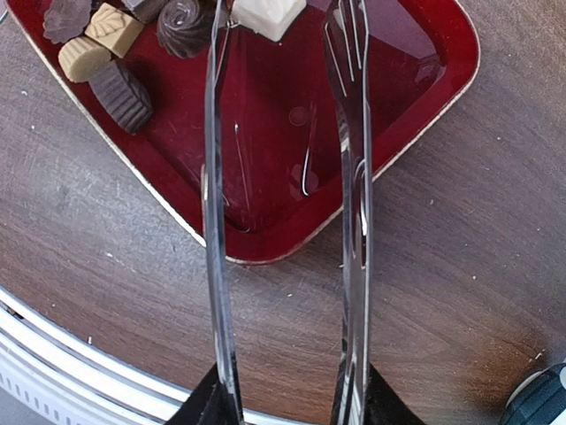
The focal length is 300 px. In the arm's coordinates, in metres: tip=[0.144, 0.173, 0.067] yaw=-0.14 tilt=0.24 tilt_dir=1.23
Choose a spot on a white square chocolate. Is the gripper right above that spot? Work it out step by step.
White square chocolate: at (112, 28)
Spot straight below the gripper: (285, 294)
Error right in the picture ~ -0.077 m
Error up in the picture ~ 0.135 m
Picture right, in the arm's axes = (cos(yaw), sin(yaw)) = (cos(-0.14), sin(-0.14)) = (0.990, -0.140)
Picture up, in the arm's axes = (-sin(yaw), cos(yaw)) = (0.140, 0.990)
Move = error right * picture right + error up * picture up = -0.077 * (0.990, -0.140) + 0.135 * (0.140, 0.990) = (-0.057, 0.144) m
Target = tip + move = (0.144, 0.173) + (-0.057, 0.144) = (0.087, 0.317) m
Length of the move = sqrt((-0.057)**2 + 0.144**2) = 0.155 m
Lined up (within 0.02 m)? 0.155 >= 0.02, so no
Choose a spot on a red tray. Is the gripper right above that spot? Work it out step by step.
Red tray: at (278, 104)
Spot straight below the gripper: (285, 294)
Error right in the picture ~ -0.001 m
Error up in the picture ~ 0.095 m
Picture right, in the arm's axes = (cos(yaw), sin(yaw)) = (cos(-0.14), sin(-0.14)) = (0.990, -0.140)
Picture up, in the arm's axes = (-sin(yaw), cos(yaw)) = (0.140, 0.990)
Move = error right * picture right + error up * picture up = -0.001 * (0.990, -0.140) + 0.095 * (0.140, 0.990) = (0.012, 0.094) m
Target = tip + move = (0.144, 0.173) + (0.012, 0.094) = (0.156, 0.267) m
Length of the move = sqrt(0.012**2 + 0.094**2) = 0.095 m
Lined up (within 0.02 m)? 0.095 >= 0.02, so no
